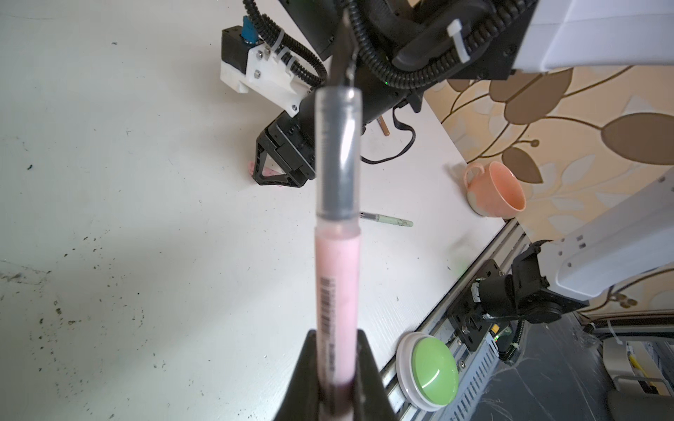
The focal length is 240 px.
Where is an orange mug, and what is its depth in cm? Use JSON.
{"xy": [495, 195], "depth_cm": 49.5}
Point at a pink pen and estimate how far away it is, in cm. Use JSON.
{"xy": [338, 100], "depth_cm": 4.8}
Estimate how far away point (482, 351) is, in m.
0.398
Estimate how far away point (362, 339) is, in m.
0.085
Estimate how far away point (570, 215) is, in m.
0.558
